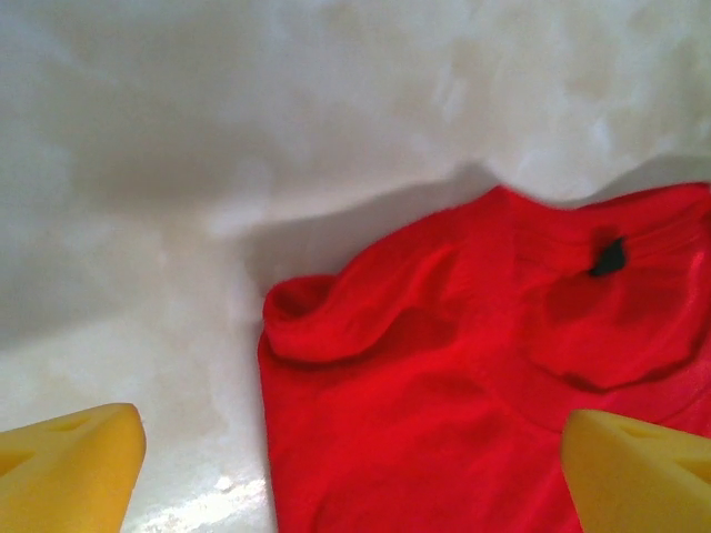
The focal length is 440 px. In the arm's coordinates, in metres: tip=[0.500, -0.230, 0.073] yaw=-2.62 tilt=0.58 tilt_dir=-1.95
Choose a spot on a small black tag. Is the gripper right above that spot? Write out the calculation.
Small black tag: pixel (607, 258)
Where the gripper would land: (283, 368)
Offset right in the picture ≈ 0.141 m
Offset up in the picture ≈ 0.031 m
Picture right, in the arm's axes = (cos(yaw), sin(yaw)) = (cos(-2.62), sin(-2.62)) = (-0.867, -0.498)
Picture up, in the arm's axes = (-sin(yaw), cos(yaw)) = (0.498, -0.867)
Move = offset right · picture right + offset up · picture up = 0.141 · (-0.867, -0.498) + 0.031 · (0.498, -0.867) = (-0.107, -0.097) m
Target = tip + move = (0.500, -0.230) + (-0.107, -0.097) = (0.393, -0.327) m
Distance to move = √((-0.107)² + (-0.097)²) = 0.144 m
Lined up (within 0.02 m)? 0.144 ≥ 0.02, so no
